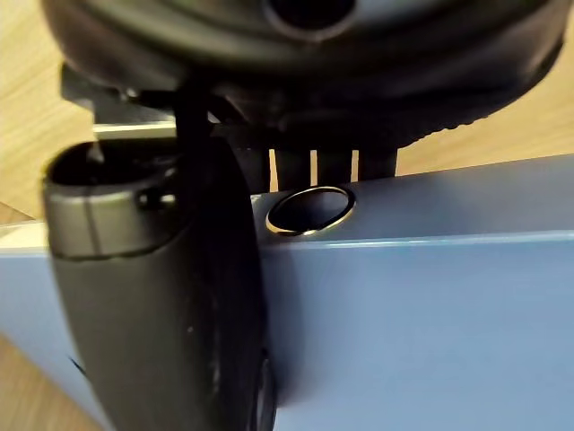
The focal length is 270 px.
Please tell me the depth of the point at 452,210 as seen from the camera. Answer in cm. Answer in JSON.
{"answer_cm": 6.7}
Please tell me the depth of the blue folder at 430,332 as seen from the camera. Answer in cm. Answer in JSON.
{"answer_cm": 7.2}
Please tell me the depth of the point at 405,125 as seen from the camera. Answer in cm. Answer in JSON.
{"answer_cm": 6.1}
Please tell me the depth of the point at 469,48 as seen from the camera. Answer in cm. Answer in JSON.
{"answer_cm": 4.3}
